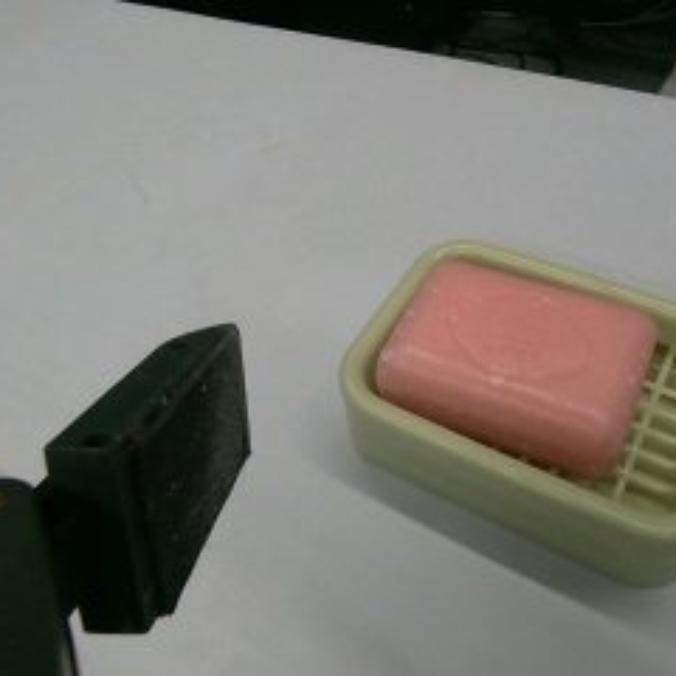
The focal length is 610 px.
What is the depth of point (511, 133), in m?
0.330
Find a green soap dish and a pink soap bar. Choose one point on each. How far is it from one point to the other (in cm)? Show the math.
Green soap dish: pixel (629, 522), depth: about 16.4 cm
Pink soap bar: pixel (514, 356), depth: about 18.3 cm
Offset across the image: about 5.2 cm
Depth offset = 18.3 - 16.4 = 1.9 cm
Total distance = sqrt(offset across the image^2 + depth offset^2) = sqrt(5.2^2 + 1.9^2) = 5.5 cm
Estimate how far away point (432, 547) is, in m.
0.195
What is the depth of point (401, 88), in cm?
36.5
